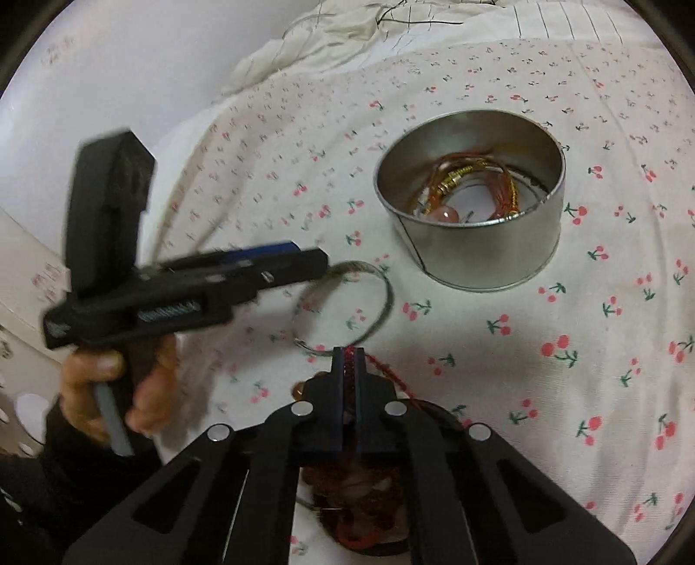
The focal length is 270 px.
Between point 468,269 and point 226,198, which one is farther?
point 226,198

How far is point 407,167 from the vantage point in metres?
0.146

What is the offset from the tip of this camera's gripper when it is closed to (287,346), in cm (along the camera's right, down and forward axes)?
(-4.1, -0.1, 4.0)

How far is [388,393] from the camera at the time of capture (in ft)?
0.297

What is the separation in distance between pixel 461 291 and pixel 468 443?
8.4cm

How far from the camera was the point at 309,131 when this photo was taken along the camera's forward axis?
309 millimetres

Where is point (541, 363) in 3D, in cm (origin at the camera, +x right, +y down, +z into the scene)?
(8.4, 3.1, 9.1)

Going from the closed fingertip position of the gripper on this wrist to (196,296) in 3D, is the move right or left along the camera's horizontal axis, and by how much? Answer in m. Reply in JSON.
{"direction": "left", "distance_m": 0.060}

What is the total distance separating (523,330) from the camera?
10.2 cm

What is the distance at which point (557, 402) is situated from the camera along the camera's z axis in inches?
3.15

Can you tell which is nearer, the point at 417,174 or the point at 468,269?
the point at 468,269

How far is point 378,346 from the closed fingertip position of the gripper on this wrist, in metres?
0.021

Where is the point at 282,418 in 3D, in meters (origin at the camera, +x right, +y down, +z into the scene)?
(-0.020, 0.038, 0.073)

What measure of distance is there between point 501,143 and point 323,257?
0.434 ft

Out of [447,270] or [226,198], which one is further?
[226,198]

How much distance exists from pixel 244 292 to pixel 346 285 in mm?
75

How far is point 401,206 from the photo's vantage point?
0.150 metres

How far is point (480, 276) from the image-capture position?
0.112 metres

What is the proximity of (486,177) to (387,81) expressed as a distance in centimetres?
27.5

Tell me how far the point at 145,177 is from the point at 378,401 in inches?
7.54

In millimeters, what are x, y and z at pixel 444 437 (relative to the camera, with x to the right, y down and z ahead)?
(29, 45, 70)

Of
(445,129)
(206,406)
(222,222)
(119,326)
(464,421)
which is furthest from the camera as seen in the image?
(222,222)

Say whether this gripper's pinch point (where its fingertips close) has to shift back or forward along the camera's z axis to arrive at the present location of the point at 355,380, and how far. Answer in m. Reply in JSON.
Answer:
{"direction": "back", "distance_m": 0.031}

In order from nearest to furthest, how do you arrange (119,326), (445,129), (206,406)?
(119,326) → (445,129) → (206,406)

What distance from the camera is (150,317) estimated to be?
0.279 feet

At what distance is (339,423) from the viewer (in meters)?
0.076

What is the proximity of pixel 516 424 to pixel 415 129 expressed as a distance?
16.4 cm
